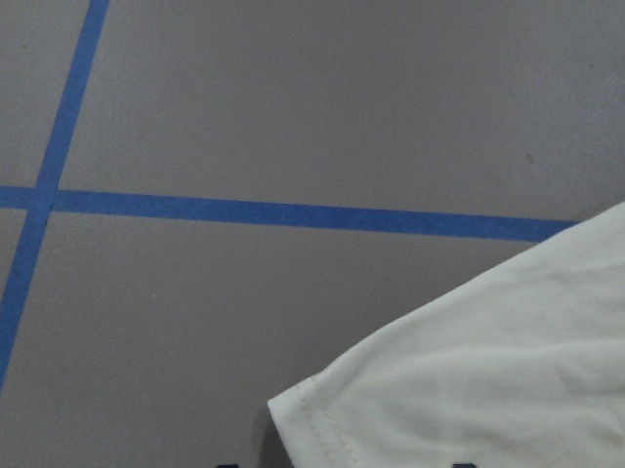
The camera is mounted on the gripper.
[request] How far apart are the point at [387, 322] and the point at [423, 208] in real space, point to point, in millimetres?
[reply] 50 mm or so.
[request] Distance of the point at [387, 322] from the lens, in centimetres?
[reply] 17.3 cm from the camera.
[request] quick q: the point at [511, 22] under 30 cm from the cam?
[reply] yes
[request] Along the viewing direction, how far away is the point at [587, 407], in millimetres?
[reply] Roughly 158 mm from the viewpoint.
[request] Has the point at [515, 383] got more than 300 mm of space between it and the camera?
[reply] no
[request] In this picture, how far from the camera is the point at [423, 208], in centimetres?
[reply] It's about 18.7 cm away.
